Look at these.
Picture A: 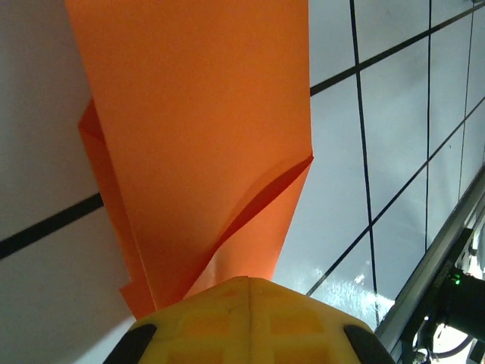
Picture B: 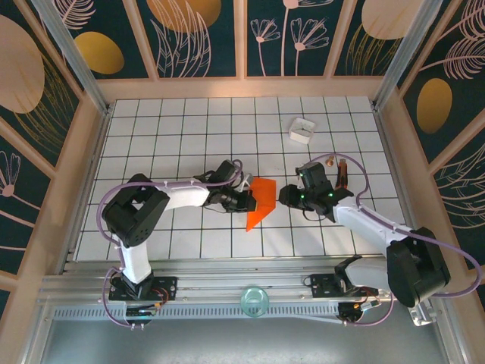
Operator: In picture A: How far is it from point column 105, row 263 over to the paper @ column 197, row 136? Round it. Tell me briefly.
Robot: My estimate is 2 in.
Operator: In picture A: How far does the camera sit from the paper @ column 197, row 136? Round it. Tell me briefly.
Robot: Maybe 4 in.
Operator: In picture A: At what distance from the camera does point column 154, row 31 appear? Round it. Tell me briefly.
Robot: That's 3 in.
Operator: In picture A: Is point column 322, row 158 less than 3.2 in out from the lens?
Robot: No.
